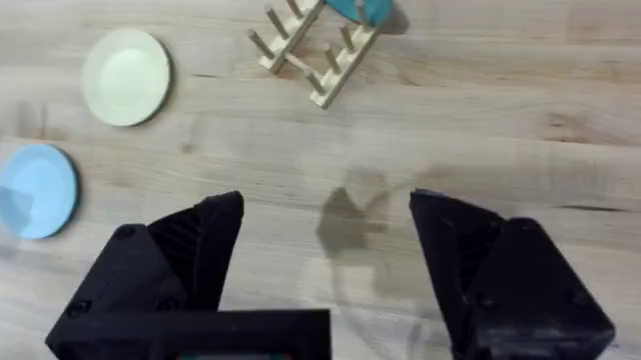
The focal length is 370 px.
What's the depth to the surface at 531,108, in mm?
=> 343 mm
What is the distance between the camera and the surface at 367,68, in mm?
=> 376 mm
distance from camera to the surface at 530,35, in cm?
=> 34.7 cm
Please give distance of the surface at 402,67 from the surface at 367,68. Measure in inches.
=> 1.4 in
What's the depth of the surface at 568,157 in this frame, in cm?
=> 33.4 cm
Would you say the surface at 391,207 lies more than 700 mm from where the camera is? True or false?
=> false
